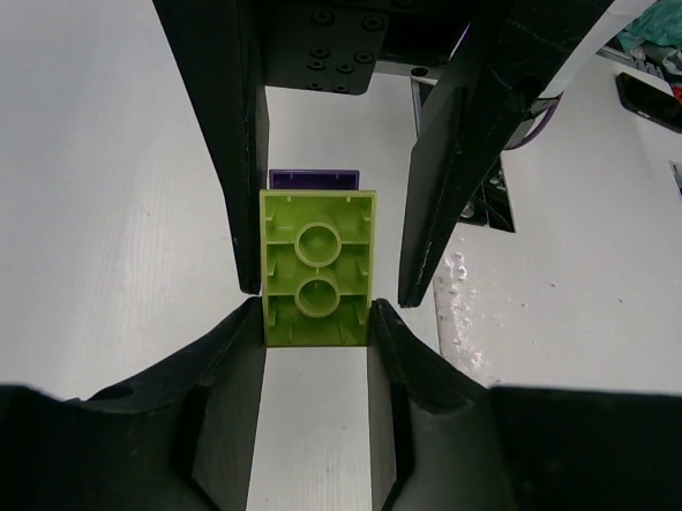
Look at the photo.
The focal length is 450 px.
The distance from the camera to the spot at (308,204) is 12.3 cm.
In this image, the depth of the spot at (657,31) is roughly 187.0 cm.
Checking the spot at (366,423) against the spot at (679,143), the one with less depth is the spot at (366,423).
